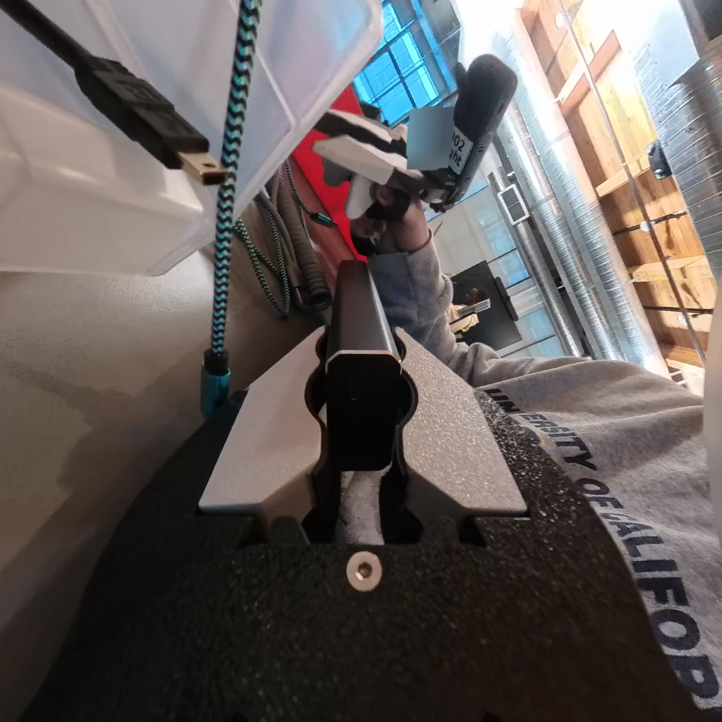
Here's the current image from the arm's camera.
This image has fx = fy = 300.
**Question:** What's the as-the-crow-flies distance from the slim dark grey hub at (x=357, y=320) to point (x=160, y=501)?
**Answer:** About 0.080 m

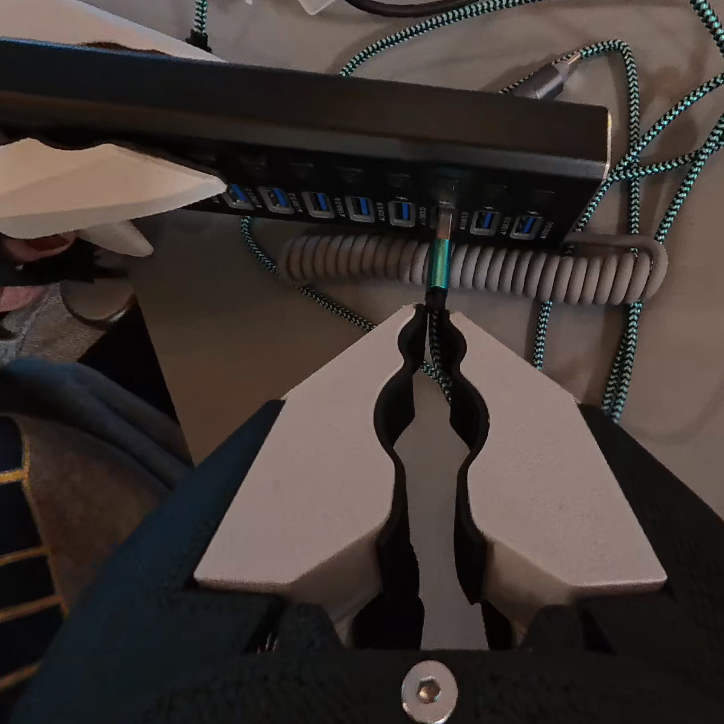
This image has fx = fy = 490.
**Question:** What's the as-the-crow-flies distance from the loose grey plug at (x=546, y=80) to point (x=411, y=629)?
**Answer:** About 0.207 m

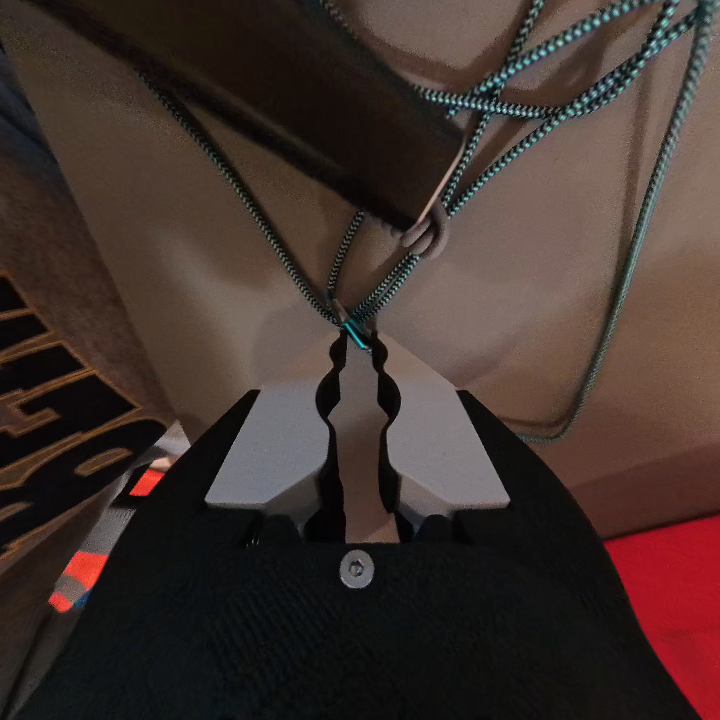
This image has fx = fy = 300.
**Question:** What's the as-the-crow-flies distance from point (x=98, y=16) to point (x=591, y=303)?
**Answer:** About 0.170 m

